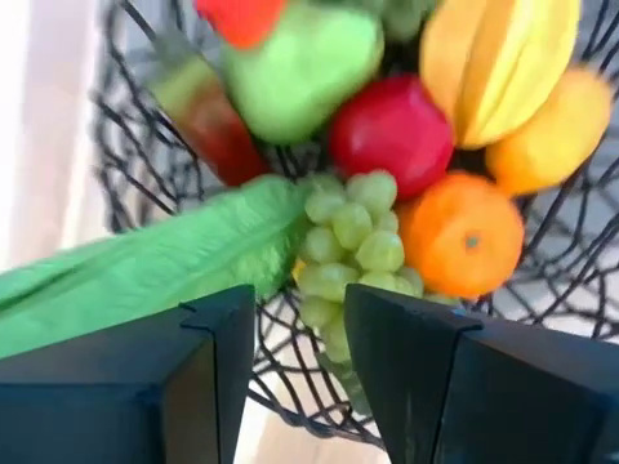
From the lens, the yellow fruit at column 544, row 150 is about 22 cm away.
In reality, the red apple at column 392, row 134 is 6 cm wide.
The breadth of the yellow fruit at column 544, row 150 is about 4 cm.
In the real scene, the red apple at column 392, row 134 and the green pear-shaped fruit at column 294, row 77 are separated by 6 cm, point to point.
